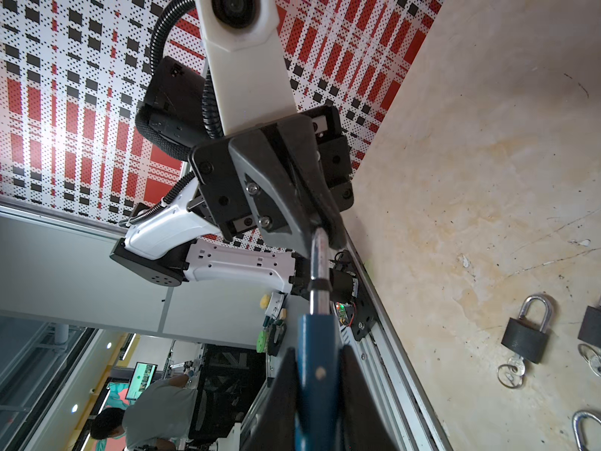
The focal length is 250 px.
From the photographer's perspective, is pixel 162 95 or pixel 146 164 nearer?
pixel 162 95

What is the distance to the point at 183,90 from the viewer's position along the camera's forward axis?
202 millimetres

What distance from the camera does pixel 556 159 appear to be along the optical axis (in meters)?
0.258

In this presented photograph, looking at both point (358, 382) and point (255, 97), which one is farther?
point (255, 97)

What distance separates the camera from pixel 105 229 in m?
0.739

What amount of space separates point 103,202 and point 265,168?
30.90 inches

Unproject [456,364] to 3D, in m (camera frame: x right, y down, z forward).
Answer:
(0.193, 0.160, 0.303)

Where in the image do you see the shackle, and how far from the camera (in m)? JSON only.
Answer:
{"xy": [319, 258], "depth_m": 0.089}

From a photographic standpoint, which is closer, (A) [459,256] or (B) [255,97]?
(B) [255,97]

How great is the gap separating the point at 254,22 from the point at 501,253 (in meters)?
0.332

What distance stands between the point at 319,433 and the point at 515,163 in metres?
0.372

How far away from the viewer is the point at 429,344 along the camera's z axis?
1.128ft

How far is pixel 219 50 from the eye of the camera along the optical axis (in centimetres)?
12.9

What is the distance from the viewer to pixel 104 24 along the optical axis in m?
0.537

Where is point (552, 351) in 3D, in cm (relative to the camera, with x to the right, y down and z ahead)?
(23.5, 11.0, 22.4)

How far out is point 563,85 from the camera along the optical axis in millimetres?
268

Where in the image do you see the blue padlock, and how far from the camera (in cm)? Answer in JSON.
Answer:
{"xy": [317, 351], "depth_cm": 7.4}

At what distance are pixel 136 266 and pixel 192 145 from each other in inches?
11.23

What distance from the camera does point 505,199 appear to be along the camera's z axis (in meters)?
0.298
